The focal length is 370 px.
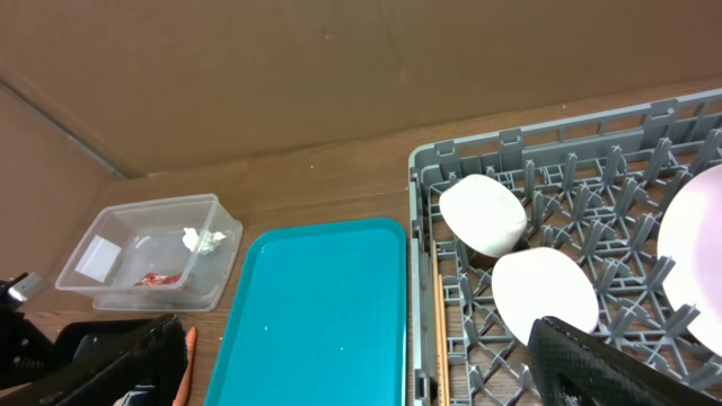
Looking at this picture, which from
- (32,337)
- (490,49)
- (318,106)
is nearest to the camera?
(32,337)

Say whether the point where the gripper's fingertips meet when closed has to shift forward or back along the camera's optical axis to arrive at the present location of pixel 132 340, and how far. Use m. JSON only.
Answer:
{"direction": "back", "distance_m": 0.019}

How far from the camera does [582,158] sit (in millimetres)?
543

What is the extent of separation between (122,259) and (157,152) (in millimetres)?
287

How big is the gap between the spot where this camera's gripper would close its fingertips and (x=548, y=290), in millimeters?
359

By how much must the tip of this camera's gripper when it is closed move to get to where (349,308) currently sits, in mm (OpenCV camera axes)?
(-13, 129, 467)

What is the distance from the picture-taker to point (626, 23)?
0.533 meters

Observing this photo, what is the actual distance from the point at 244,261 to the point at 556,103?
0.646m

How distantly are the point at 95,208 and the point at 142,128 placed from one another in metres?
0.323

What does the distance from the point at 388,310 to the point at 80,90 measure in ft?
2.655

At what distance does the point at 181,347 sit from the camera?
0.095 meters

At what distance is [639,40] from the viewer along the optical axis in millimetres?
550

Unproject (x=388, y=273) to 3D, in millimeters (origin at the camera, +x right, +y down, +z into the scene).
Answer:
(48, 113, 573)

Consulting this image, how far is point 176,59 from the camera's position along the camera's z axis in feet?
2.248

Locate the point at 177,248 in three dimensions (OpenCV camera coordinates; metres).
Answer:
(-0.381, 0.100, 0.773)

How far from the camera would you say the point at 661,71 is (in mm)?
585

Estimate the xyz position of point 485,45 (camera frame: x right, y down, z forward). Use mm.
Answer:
(206, -251, 588)

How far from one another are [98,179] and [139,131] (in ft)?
0.983

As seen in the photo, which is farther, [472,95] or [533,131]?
[472,95]

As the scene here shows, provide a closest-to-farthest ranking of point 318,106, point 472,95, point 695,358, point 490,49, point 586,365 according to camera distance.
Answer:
point 586,365 < point 695,358 < point 490,49 < point 472,95 < point 318,106

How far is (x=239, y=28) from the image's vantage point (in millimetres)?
617

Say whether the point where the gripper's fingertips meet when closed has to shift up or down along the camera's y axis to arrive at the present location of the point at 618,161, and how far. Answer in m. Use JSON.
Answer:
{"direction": "up", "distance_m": 0.089}

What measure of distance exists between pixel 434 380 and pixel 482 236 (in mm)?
181

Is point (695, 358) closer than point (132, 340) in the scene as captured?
No

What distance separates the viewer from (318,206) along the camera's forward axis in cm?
71.1

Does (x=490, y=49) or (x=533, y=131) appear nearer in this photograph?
(x=533, y=131)

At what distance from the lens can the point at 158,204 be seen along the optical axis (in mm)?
730
